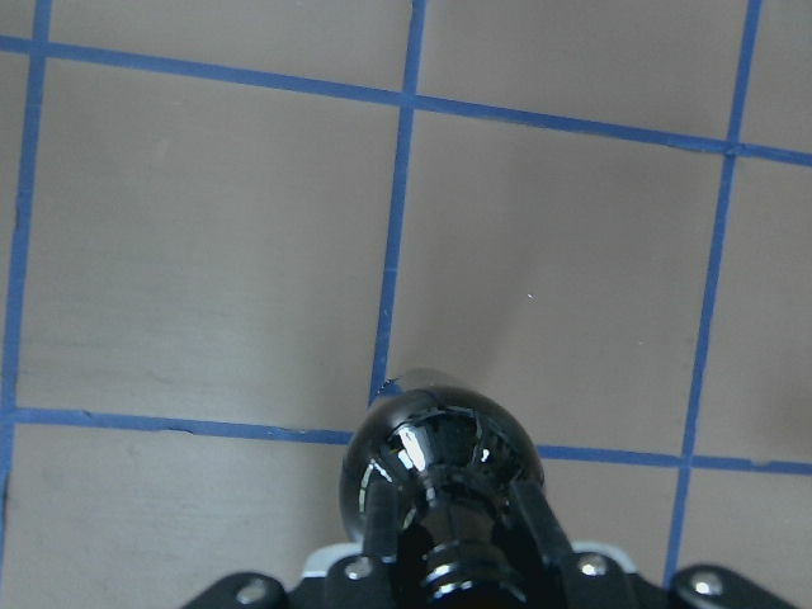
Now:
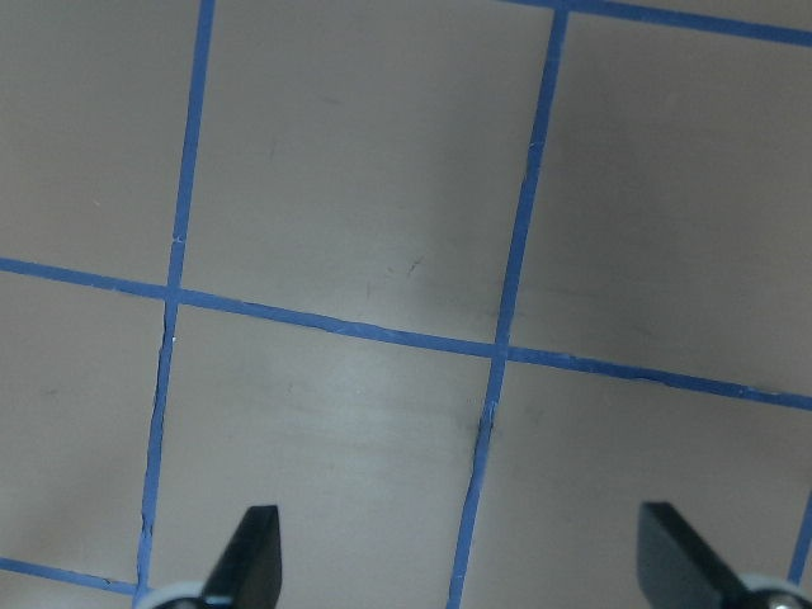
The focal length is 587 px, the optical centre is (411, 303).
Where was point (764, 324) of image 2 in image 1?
[284, 363]
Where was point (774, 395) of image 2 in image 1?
[303, 433]
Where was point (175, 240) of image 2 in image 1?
out of view
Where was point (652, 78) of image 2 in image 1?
[140, 123]
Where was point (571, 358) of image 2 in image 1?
[87, 414]
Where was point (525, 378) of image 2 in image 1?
[39, 440]
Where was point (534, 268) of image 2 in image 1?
[36, 322]
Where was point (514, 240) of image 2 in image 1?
[10, 293]
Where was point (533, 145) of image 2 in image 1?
[20, 193]
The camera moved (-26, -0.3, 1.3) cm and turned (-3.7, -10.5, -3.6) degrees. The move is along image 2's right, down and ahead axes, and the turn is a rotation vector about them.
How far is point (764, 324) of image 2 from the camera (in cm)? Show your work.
Same point in image 1: (284, 363)
Lens distortion: small
Corrected for the turn = (284, 363) rotated by (3.7, 10.5, 3.6) degrees = (392, 319)
Shift in x = 392 - 764 = -372 px
Pixels from centre = 392 - 411 = -19 px
Depth = (focal length * move right - pixels from centre * move ahead) / shift = (587 * (-26) - (-19) * 1.3) / (-372) = (-15262 - (-24.7)) / (-372) = -15237.3 / (-372) = 41.0 cm
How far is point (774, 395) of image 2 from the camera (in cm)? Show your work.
Same point in image 1: (303, 433)
Lens distortion: small
Corrected for the turn = (303, 433) rotated by (3.7, 10.5, 3.6) degrees = (406, 388)
Shift in x = 406 - 774 = -368 px
Pixels from centre = 406 - 411 = -5 px
Depth = (focal length * move right - pixels from centre * move ahead) / shift = (587 * (-26) - (-5) * 1.3) / (-368) = (-15262 - (-6.5)) / (-368) = -15255.5 / (-368) = 41.5 cm
